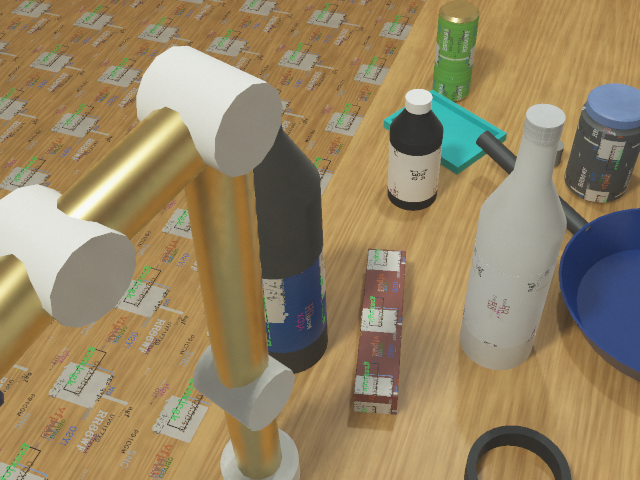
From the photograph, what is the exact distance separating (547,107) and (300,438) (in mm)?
386

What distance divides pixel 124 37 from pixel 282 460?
1.928 metres

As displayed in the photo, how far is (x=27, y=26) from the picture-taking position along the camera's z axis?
2.427 meters

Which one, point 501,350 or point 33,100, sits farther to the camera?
point 33,100

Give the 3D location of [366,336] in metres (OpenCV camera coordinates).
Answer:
(0.048, 0.099, 0.798)

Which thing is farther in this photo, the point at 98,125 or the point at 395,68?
the point at 98,125

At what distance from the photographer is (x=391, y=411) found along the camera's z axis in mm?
771

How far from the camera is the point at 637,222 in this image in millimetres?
896

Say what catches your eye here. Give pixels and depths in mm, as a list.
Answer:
- bottle (516,250): 673 mm

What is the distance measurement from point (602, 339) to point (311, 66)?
156.4 centimetres

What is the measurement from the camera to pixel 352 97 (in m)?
2.126

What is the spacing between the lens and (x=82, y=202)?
0.396m

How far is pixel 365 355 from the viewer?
783mm

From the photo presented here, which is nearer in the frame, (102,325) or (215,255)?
(215,255)

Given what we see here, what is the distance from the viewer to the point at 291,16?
94.98 inches

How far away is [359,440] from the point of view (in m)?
0.758

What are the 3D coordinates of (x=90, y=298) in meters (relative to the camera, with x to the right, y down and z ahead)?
(-0.118, 0.030, 0.400)

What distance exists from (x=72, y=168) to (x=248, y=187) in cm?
162.3
